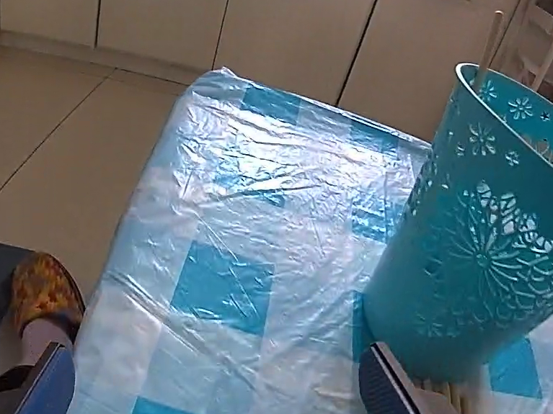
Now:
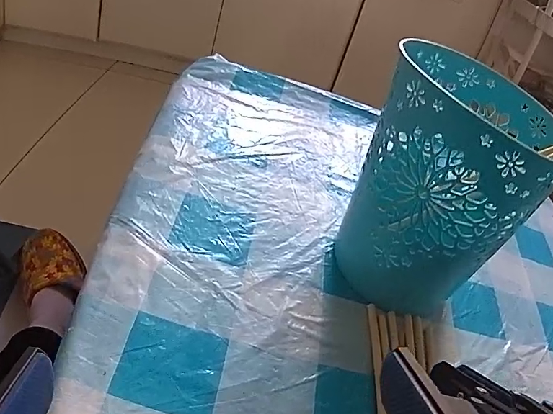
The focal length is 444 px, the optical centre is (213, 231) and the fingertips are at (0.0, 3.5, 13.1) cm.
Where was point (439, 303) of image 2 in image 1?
[478, 366]
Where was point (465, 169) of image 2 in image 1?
[537, 236]
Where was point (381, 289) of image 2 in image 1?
[417, 355]
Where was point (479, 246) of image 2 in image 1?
[536, 316]
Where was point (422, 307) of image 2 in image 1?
[460, 372]
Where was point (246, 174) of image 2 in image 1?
[261, 215]
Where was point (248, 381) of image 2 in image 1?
out of view
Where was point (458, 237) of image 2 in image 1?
[516, 309]
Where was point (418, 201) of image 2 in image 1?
[476, 268]
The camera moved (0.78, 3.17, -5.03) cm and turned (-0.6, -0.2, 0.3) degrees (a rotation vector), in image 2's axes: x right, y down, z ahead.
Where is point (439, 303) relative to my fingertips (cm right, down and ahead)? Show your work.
Match in image 1: (478, 366)
Lens distortion: too large to triangulate
Estimated depth ≈ 29.0 cm
Right of the camera ≈ 16.4 cm
Down from the camera ≈ 5.2 cm
From the fingertips = (right, down, depth) - fingertips = (16.4, 5.2, 29.0) - (0.0, 3.5, 13.1) = (16.4, 1.7, 15.9) cm
If I closed now, would that point be between the fingertips? no
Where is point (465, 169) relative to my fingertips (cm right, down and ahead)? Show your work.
Match in image 1: (537, 236)
Lens distortion: too large to triangulate
Estimated depth ≈ 20.3 cm
Right of the camera ≈ 13.1 cm
Down from the camera ≈ -3.3 cm
From the fingertips = (right, down, depth) - fingertips = (13.1, -3.3, 20.3) - (0.0, 3.5, 13.1) = (13.1, -6.8, 7.2) cm
If I closed now, would that point be between the fingertips? no
